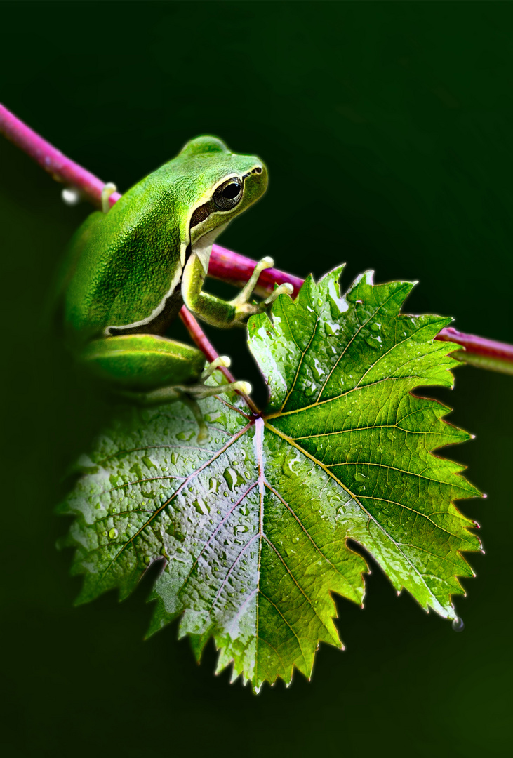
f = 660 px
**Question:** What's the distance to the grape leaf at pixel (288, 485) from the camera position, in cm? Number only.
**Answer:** 8.6

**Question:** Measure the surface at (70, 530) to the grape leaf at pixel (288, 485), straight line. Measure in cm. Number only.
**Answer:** 2.9

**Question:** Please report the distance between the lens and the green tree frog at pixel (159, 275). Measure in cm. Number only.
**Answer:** 9.1

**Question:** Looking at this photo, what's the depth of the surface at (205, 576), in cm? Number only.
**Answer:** 8.4

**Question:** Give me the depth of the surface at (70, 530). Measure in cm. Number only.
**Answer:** 8.5

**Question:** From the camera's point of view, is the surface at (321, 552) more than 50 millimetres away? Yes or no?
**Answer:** yes

